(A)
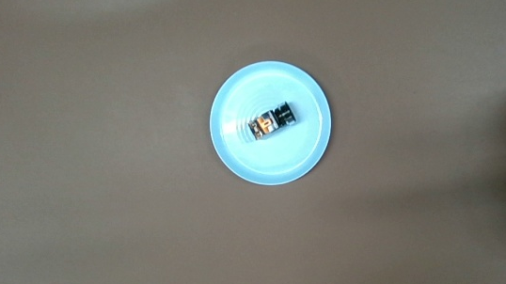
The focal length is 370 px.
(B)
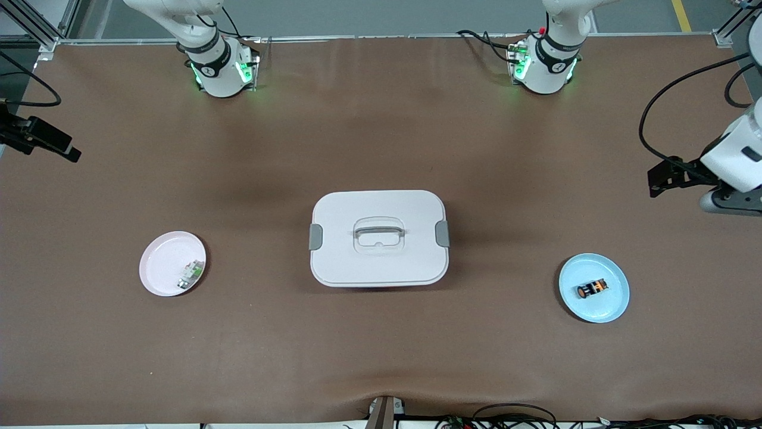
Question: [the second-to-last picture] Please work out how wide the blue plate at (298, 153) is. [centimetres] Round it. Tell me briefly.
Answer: That'd be about 19 cm.

